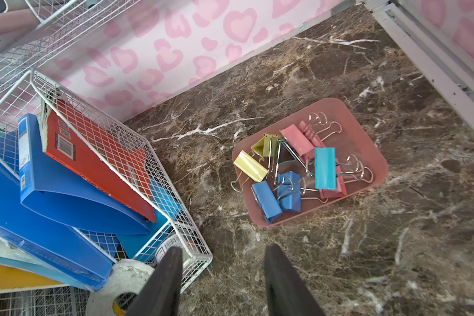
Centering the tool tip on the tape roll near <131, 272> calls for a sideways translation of 12.7 cm to the left.
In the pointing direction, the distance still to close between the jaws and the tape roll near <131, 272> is 12.4 cm.
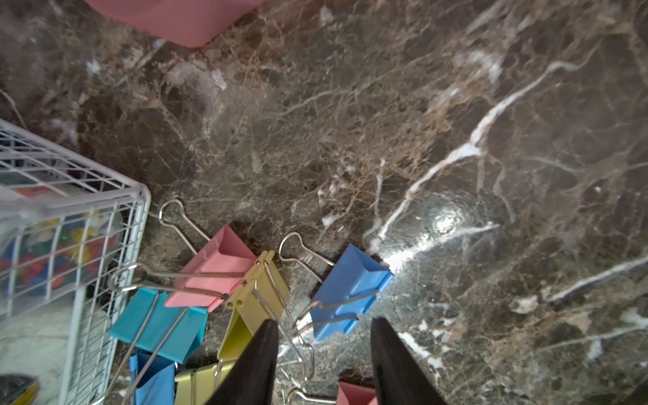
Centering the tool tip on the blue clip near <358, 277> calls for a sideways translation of 2.0 cm to the right.
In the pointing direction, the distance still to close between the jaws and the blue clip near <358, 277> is 3.3 cm.
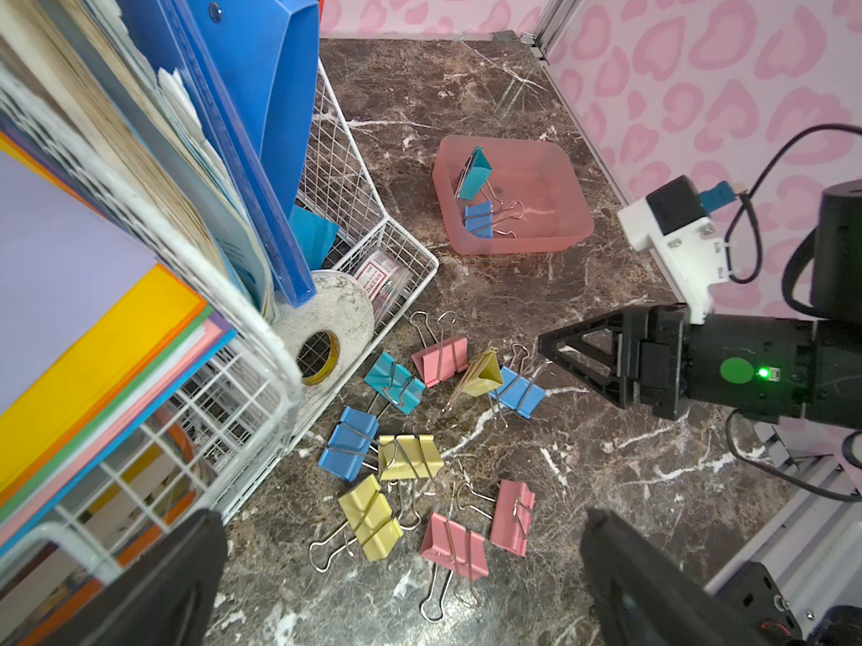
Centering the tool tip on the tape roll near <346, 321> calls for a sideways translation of 4.4 cm to the left.
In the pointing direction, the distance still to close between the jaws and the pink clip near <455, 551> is 12.8 cm.
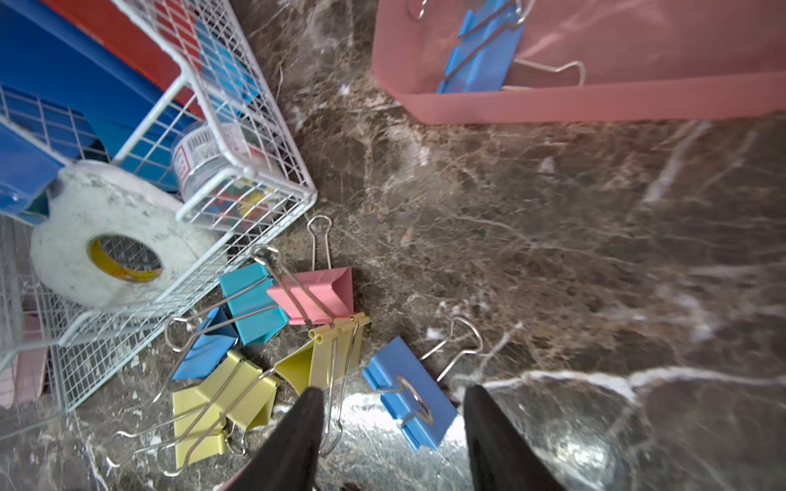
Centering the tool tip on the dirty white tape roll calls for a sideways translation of 17.0 cm to the left.
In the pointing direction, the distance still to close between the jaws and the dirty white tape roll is 9.2 cm.
